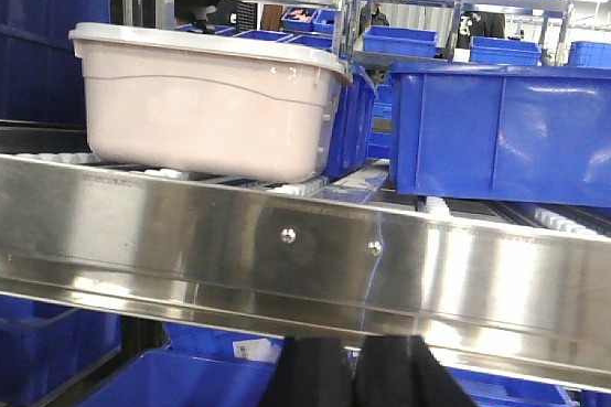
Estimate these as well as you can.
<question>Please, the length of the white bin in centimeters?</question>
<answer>Looks like 28.2 centimetres.</answer>
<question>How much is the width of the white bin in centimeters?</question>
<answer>Around 15.1 centimetres, I'd say.</answer>
